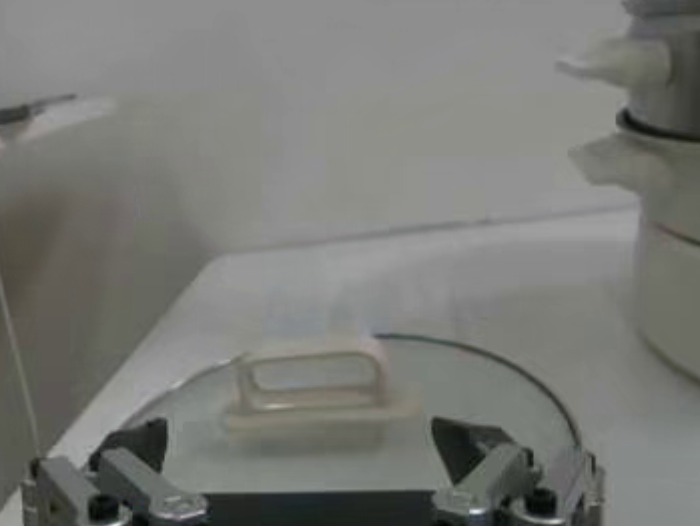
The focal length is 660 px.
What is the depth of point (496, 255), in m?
0.648
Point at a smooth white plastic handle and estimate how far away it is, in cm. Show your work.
Pixel: (628, 63)
Endpoints: (556, 64), (670, 64)
Apparent size = 670 - 556 = 114 px
Real size: about 6.2 cm
Distance from the camera = focal length * real size / apparent size = 660 * 6.2 / 114 = 35.9 cm
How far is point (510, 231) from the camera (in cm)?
70.4
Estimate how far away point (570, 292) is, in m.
0.540
